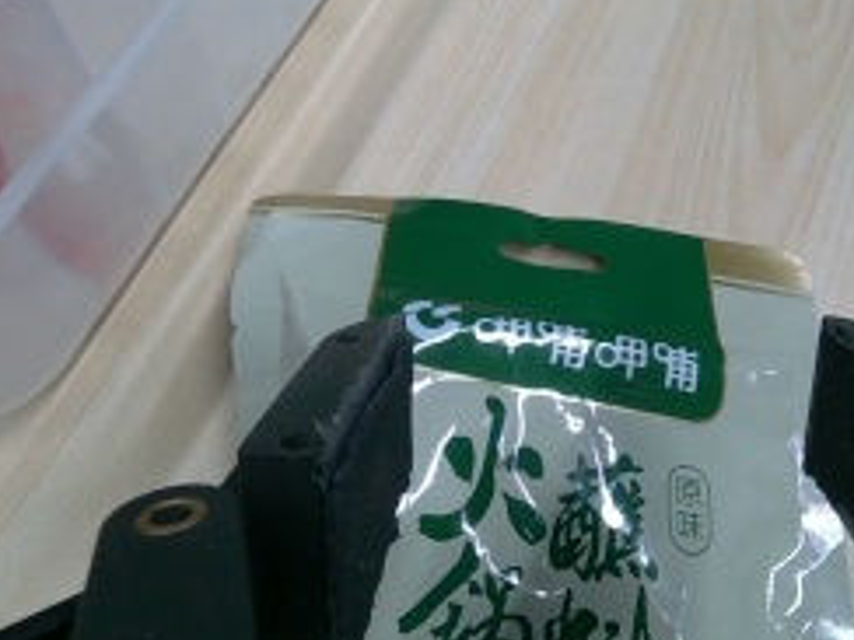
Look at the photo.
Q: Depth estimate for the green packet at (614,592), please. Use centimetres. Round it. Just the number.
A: 14
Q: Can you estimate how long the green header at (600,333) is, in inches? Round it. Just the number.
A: 3
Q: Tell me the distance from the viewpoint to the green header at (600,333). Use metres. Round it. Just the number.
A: 0.16
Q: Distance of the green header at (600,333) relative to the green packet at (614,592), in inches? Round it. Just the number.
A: 2
